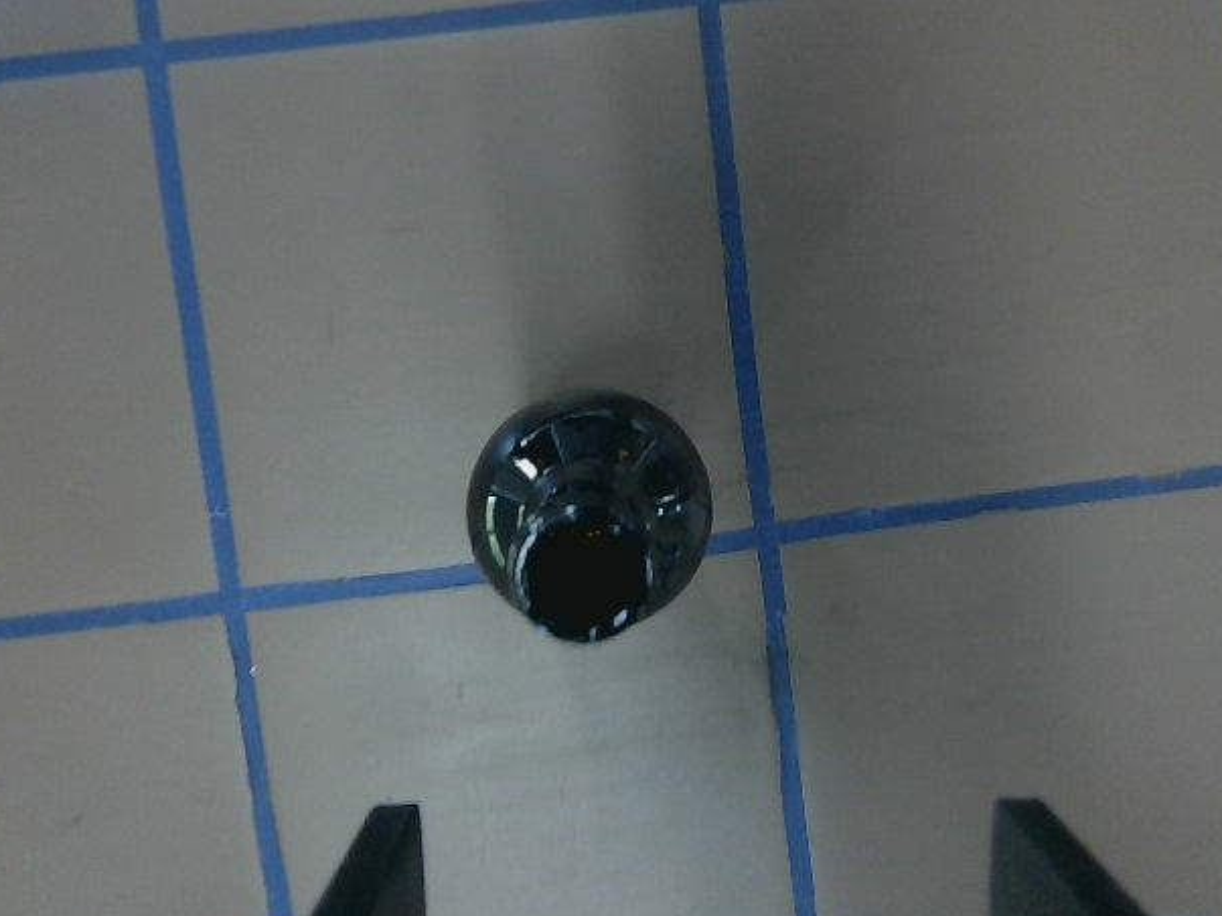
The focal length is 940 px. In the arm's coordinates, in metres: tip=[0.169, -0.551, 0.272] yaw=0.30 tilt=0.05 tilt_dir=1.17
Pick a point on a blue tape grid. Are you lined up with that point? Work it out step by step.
Blue tape grid: pixel (150, 53)
Where the gripper would land: (638, 572)
Offset right in the image ≈ -0.207 m
Offset up in the image ≈ 0.230 m
Image right, in the arm's axes = (cos(yaw), sin(yaw)) = (cos(0.30), sin(0.30)) = (0.955, 0.296)
Image up, in the arm's axes = (-sin(yaw), cos(yaw)) = (-0.296, 0.955)
Move = offset right · image right + offset up · image up = -0.207 · (0.955, 0.296) + 0.230 · (-0.296, 0.955) = (-0.266, 0.158) m
New position = tip + move = (0.169, -0.551) + (-0.266, 0.158) = (-0.097, -0.393) m
Distance to move = √((-0.266)² + 0.158²) = 0.309 m
Lined up (within 0.02 m)? 0.309 ≥ 0.02, so no
